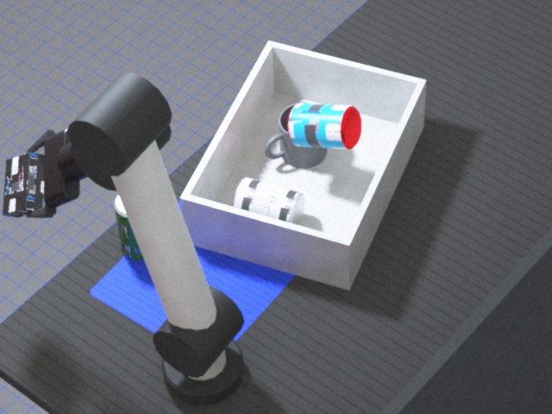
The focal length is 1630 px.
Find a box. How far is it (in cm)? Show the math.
Pixel: (23, 185)
Edges: (22, 215), (26, 153)
Apparent size = √((26 - 22)² + (215 - 153)²) = 62 px
True size ≈ 9.7 cm
Depth = focal length · true size / apparent size = 1630 · 9.7 / 62 = 255.0 cm
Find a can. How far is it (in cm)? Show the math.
Pixel: (324, 126)
Edges: (287, 124), (361, 128)
Apparent size = √((361 - 287)² + (128 - 124)²) = 74 px
True size ≈ 12.7 cm
Depth = focal length · true size / apparent size = 1630 · 12.7 / 74 = 279.7 cm
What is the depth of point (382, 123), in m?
2.972
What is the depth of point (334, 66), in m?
2.924
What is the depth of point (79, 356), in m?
2.662
